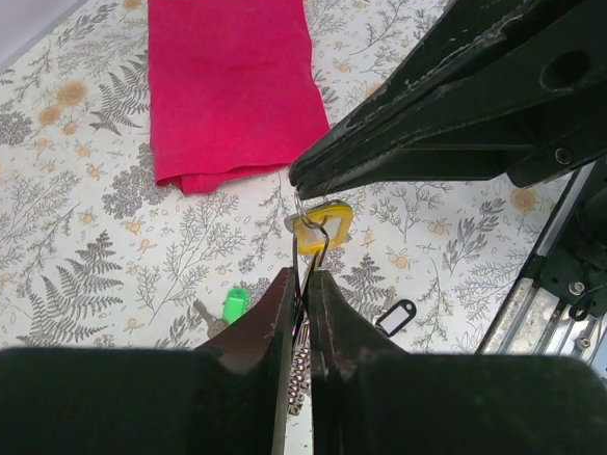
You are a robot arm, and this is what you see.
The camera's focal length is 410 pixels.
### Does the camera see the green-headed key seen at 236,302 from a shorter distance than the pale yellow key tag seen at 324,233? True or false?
False.

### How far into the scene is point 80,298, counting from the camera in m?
0.436 meters.

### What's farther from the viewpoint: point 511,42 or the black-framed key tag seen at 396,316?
The black-framed key tag seen at 396,316.

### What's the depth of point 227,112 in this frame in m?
0.487 meters.

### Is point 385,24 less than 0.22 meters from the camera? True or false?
False.

